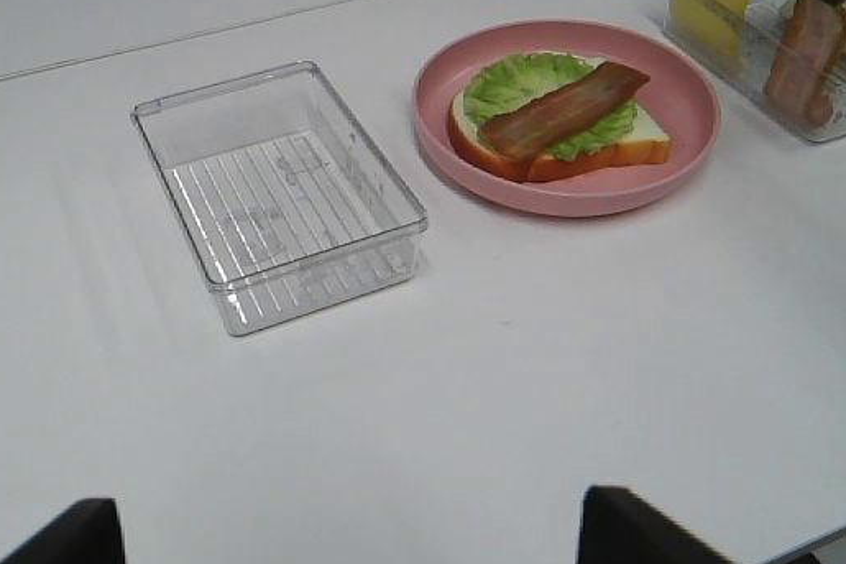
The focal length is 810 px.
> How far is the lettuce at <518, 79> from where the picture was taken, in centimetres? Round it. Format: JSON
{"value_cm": 59}
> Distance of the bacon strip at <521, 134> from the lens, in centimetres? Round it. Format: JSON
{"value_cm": 54}
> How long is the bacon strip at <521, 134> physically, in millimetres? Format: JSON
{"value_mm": 122}
